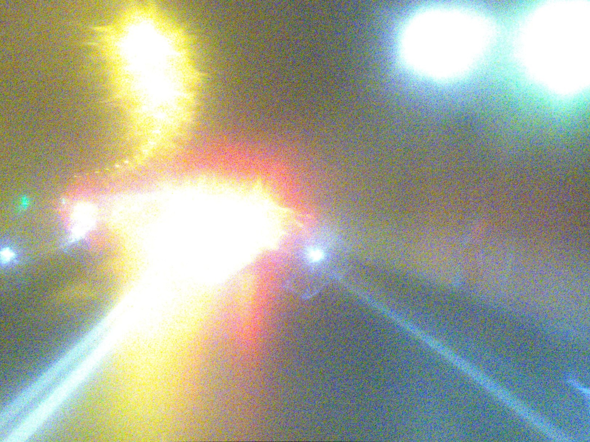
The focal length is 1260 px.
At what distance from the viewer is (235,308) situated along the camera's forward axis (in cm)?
2939

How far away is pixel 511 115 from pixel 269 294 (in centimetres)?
1249

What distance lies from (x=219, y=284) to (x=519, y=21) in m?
14.6

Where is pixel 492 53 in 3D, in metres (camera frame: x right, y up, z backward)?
(2.76, 2.33, -17.68)

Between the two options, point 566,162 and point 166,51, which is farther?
point 166,51

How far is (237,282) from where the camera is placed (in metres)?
29.4

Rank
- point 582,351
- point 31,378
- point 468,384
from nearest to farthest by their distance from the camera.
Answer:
point 31,378 < point 468,384 < point 582,351

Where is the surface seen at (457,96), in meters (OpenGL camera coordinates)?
(2.57, 1.96, -20.07)

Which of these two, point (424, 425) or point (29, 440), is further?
point (424, 425)

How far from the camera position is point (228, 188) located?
29.4m

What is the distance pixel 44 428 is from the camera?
331 inches

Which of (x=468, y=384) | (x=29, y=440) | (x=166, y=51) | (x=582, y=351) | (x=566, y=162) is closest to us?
(x=29, y=440)

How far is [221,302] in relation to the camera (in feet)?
96.0

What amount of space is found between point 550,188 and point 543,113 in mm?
1502

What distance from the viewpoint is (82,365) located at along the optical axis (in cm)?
1120

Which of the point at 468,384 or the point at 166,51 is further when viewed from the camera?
the point at 166,51

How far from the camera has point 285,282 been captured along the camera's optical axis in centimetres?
2949

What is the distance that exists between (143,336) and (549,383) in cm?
572

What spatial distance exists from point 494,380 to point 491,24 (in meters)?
7.94

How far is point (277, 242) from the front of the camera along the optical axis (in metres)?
29.5

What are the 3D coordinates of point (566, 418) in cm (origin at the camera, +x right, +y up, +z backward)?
(184, -134, -863)

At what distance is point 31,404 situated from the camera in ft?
30.2

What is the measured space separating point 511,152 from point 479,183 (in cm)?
243
